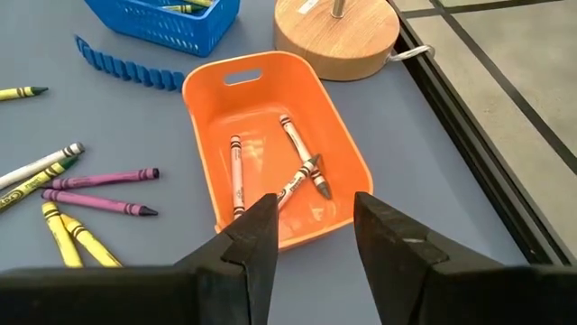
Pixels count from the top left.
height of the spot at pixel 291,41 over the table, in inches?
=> It's 1.2 inches up.
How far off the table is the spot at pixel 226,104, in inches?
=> Its height is 0.7 inches.
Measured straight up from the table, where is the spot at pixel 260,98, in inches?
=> Its height is 0.6 inches.
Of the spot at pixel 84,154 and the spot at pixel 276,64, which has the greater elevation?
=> The spot at pixel 276,64 is higher.
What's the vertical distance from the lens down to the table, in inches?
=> It's 8.9 inches up.
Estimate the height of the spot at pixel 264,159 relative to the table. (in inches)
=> Its height is 0.0 inches.
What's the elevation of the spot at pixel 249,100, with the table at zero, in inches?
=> It's 0.6 inches up.
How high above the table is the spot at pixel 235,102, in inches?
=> Its height is 0.7 inches.
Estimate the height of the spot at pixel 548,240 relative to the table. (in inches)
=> Its height is 0.6 inches.
